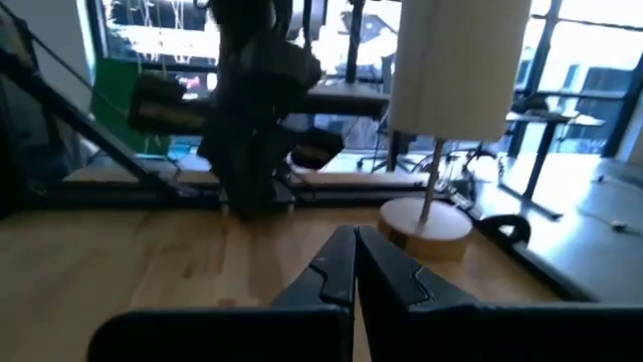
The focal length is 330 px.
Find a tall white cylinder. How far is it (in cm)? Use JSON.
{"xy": [457, 69], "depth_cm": 38.0}
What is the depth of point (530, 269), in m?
0.449
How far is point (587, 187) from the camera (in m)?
3.423
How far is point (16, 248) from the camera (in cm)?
40.2
